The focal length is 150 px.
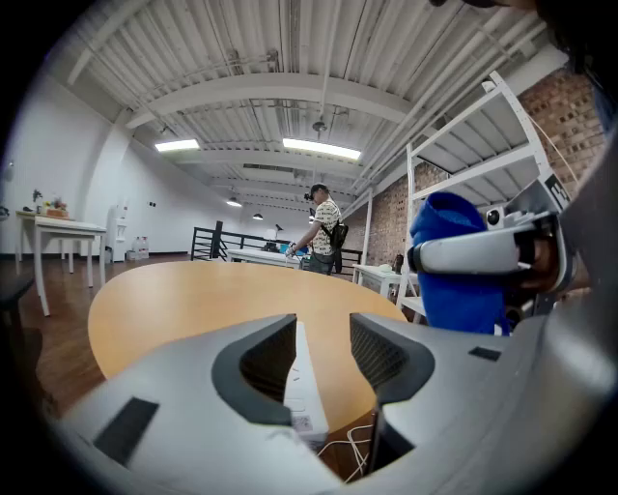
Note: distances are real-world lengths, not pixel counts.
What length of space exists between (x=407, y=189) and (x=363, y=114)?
1340mm

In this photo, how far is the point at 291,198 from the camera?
14.311 feet

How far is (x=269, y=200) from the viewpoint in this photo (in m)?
4.364

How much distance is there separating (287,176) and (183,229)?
313.1cm

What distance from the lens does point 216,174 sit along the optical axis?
3619 millimetres

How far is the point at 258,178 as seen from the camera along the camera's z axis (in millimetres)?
3650

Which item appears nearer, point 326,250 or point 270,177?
point 326,250

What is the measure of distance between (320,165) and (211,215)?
3.755 m

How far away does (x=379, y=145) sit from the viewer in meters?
2.147

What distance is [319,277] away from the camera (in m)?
0.825

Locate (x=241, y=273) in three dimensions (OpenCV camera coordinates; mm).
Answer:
(-363, 141, 654)

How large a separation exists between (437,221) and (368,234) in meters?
3.481

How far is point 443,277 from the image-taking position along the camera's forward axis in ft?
0.271

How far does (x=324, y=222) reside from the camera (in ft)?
4.831

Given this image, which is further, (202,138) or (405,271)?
(202,138)

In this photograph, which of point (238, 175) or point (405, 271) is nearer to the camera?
point (405, 271)

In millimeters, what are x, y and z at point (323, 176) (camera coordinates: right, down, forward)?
(156, -1692, 3431)

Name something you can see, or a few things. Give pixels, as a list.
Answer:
- long white plastic power strip (300,387)
- thin white cable (355,450)
